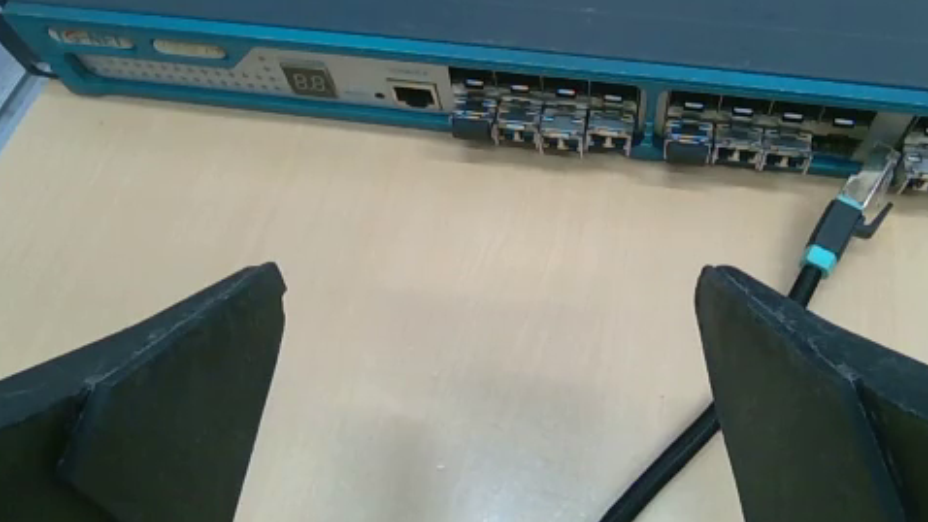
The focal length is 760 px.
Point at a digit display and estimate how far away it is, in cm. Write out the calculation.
Location: (305, 82)
Edges: (286, 78), (333, 83)
Size in pixels = sqrt((333 - 286)^2 + (83 - 78)^2) = 47 px
Actual size: about 1.5 cm
Depth = focal length * actual size / size in pixels = 760 * 1.5 / 47 = 24.3 cm
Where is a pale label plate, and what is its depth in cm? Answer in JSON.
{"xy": [185, 51], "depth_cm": 24.2}
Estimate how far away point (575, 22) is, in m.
0.221
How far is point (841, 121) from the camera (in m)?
0.215
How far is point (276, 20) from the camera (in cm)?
23.0
